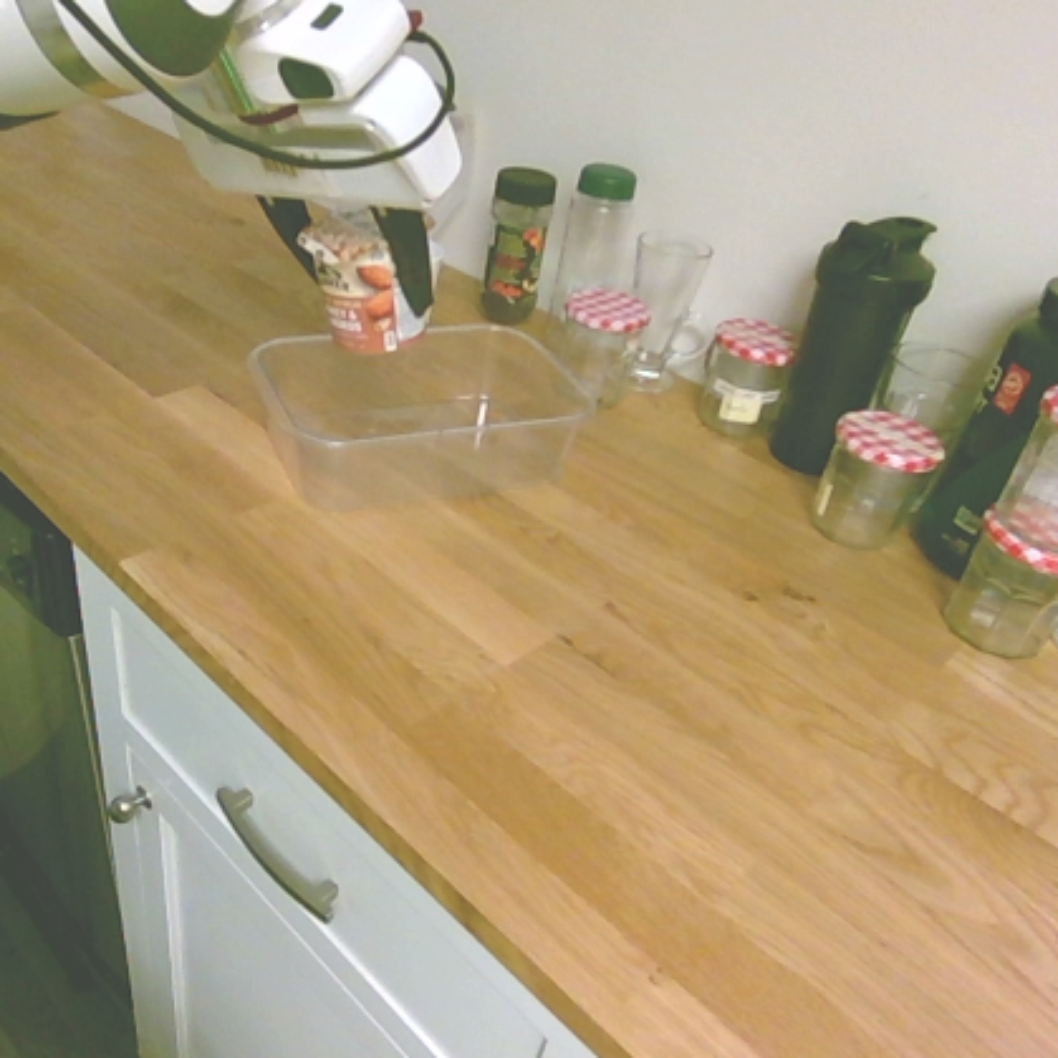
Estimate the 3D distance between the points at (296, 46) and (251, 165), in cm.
12.6
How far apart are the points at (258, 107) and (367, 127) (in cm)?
6.1
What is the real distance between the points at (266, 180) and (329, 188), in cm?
5.4
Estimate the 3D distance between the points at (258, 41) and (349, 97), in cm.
5.7
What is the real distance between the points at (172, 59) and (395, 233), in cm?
20.9
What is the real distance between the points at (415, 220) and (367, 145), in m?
0.07
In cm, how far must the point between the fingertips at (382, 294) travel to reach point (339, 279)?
3.8
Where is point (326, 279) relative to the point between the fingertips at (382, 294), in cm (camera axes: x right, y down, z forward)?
-4.0, -1.2, 0.4
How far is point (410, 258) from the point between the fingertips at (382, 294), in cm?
6.9
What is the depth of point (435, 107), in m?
0.55
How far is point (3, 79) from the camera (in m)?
0.47
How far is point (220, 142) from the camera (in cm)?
63.8
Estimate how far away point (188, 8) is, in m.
0.43
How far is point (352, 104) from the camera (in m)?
0.54
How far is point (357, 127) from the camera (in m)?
0.56
